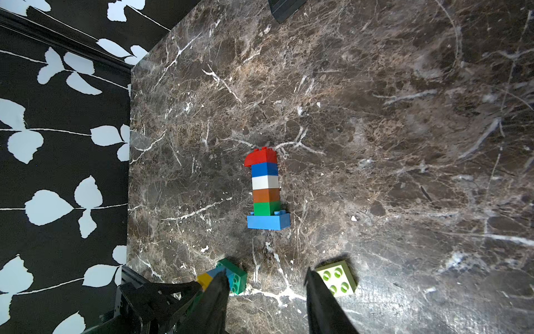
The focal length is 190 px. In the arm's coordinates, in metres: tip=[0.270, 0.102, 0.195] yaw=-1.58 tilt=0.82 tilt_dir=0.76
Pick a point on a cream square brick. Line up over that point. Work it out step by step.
Cream square brick: pixel (336, 277)
Spot straight below the gripper: (351, 224)
Offset right in the picture ≈ -0.015 m
Offset up in the picture ≈ -0.060 m
Picture right, in the arm's axes = (cos(yaw), sin(yaw)) = (cos(-1.58), sin(-1.58)) = (-0.009, -1.000)
Picture up, in the arm's axes = (-sin(yaw), cos(yaw)) = (1.000, -0.009)
Move = offset right · picture right + offset up · picture up = -0.015 · (-0.009, -1.000) + (-0.060) · (1.000, -0.009) = (-0.060, 0.016) m
Target = tip + move = (0.270, 0.102) + (-0.060, 0.016) = (0.210, 0.118) m
Length of the move = √((-0.060)² + 0.016²) = 0.062 m
Lined up before the move (within 0.02 m)? 0.062 ≥ 0.02, so no
